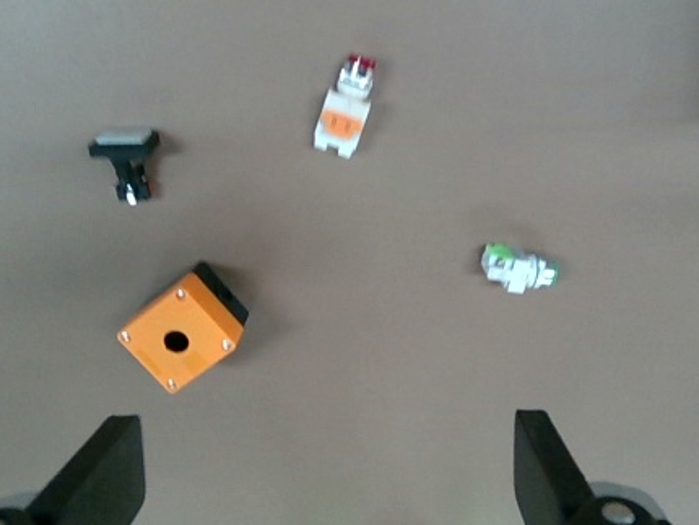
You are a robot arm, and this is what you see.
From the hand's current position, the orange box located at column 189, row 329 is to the left.
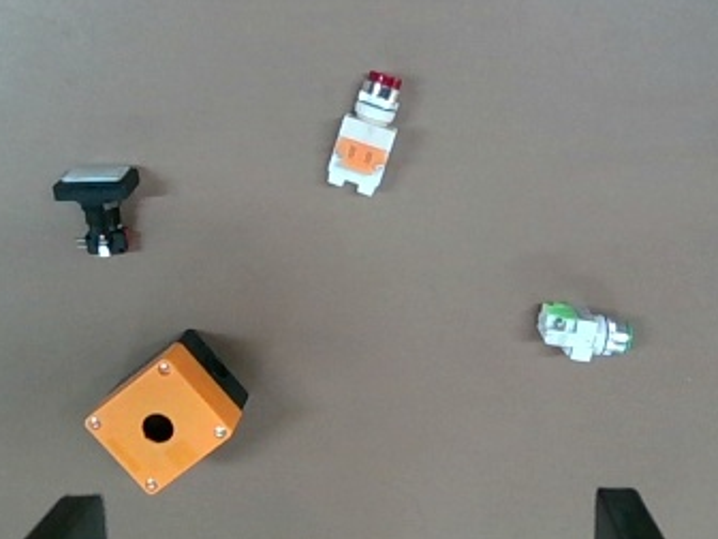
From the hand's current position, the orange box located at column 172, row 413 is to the left.
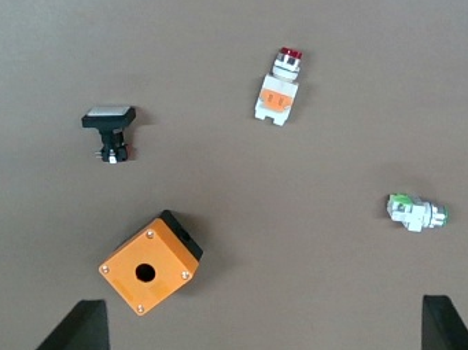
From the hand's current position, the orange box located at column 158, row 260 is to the left.
